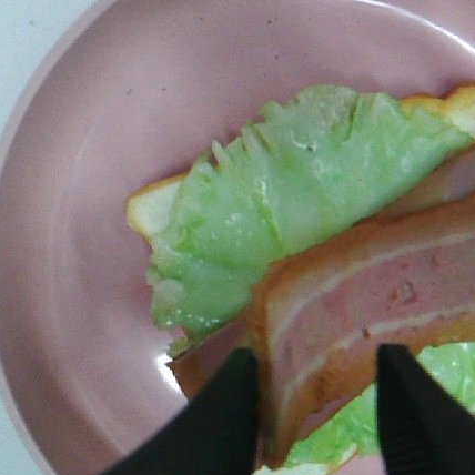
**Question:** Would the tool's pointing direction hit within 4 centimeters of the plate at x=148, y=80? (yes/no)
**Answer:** No

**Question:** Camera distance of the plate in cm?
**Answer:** Roughly 17.5 centimeters

